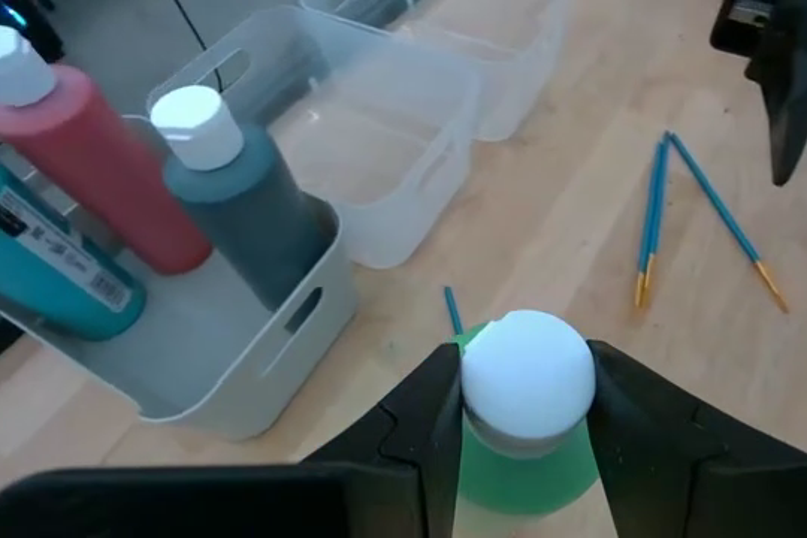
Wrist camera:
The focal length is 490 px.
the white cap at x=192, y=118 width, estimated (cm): 3
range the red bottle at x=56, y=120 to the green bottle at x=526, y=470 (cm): 27
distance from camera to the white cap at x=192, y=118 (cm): 18
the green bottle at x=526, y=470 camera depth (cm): 11
